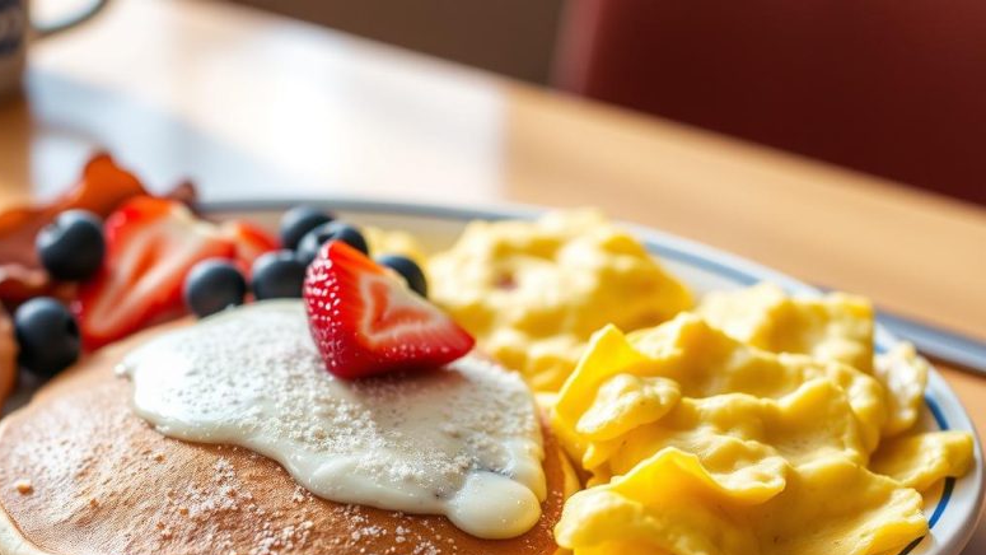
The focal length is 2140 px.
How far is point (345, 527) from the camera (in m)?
0.412
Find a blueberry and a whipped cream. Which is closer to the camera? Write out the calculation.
Blueberry: at (46, 335), depth ~ 49.5 cm
Whipped cream: at (347, 421), depth ~ 43.5 cm
Comparison: 43.5 < 49.5
Closer to the camera: whipped cream
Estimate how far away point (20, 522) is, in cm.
42.4
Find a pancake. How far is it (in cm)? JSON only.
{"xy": [229, 536], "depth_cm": 41.1}
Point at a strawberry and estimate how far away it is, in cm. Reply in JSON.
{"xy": [374, 318], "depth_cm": 45.3}
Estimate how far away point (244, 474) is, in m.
0.423
